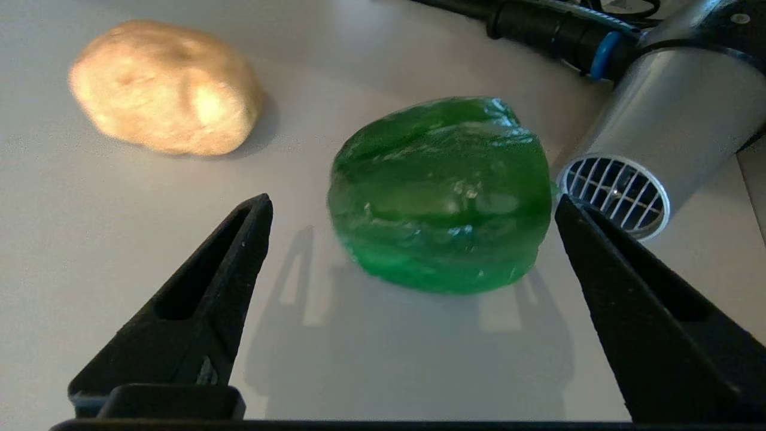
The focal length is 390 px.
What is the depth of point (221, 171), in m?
0.212
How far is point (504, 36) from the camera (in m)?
0.301
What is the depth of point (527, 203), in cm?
12.7
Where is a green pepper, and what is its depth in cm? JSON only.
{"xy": [440, 193], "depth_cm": 12.5}
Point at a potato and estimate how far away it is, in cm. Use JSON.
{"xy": [163, 84], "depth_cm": 17.1}
